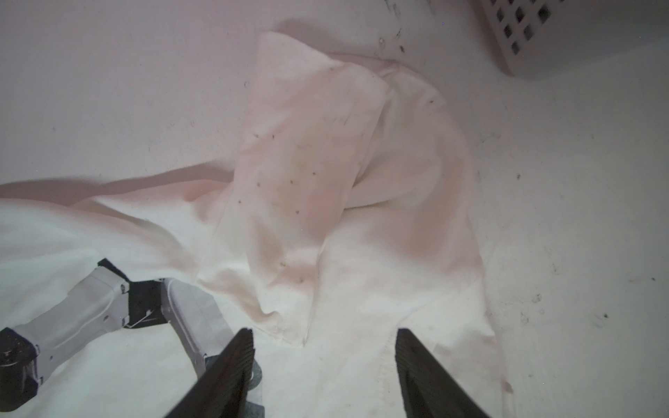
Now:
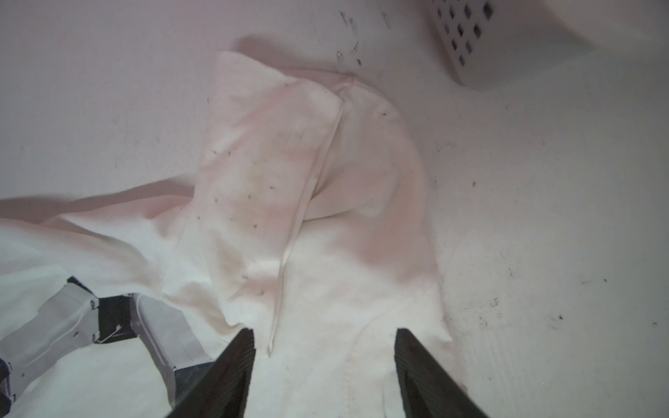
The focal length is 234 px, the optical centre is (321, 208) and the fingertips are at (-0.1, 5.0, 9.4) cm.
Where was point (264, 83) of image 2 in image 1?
[309, 66]
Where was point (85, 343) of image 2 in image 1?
[115, 327]
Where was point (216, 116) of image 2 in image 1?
[259, 99]
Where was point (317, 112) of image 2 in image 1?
[363, 97]
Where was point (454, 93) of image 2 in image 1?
[501, 82]
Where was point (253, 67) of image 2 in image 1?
[298, 49]
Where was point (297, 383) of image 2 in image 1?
[331, 374]
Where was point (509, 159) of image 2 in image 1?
[556, 152]
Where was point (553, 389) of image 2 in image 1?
[595, 388]
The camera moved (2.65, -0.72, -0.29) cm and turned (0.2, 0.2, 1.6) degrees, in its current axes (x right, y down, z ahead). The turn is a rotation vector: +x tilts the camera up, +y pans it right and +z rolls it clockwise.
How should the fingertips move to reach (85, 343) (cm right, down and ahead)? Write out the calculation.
In image 1: (115, 327)
Lens distortion: small
Corrected for the turn = (115, 327) rotated by (-0.2, -0.2, -1.6) degrees = (117, 334)
Shift in x = 117 - 85 = 32 px
Pixels from centre = 117 - 321 = -204 px
Depth = (focal length * move right - pixels from centre * move ahead) / shift = (234 * 2.65 - (-204) * (-0.29)) / 32 = (620.1 - 59.16) / 32 = 560.94 / 32 = 17.5 cm
Right of the camera: about -17.7 cm
Down from the camera: about 9.5 cm
From the fingertips = (right, down, depth) - fingertips = (-17.7, 9.5, 17.5) - (-0.1, 5.0, 9.4) = (-17.6, 4.5, 8.1) cm
If I closed now, would that point be between the fingertips? no
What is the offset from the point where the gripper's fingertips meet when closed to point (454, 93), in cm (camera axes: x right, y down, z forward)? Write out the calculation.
In image 1: (501, 82)
Lens distortion: small
Corrected for the turn = (501, 82) rotated by (-0.2, -0.2, -1.6) degrees = (496, 78)
Shift in x = 496 - 454 = 42 px
Pixels from centre = 496 - 321 = 175 px
Depth = (focal length * move right - pixels from centre * move ahead) / shift = (234 * 2.65 - 175 * (-0.29)) / 42 = (620.1 - (-50.75)) / 42 = 670.85 / 42 = 16.0 cm
Right of the camera: about 9.1 cm
Down from the camera: about -7.4 cm
From the fingertips = (right, down, depth) - fingertips = (9.1, -7.4, 16.0) - (-0.1, 5.0, 9.4) = (9.2, -12.4, 6.6) cm
If I closed now, would that point be between the fingertips? no
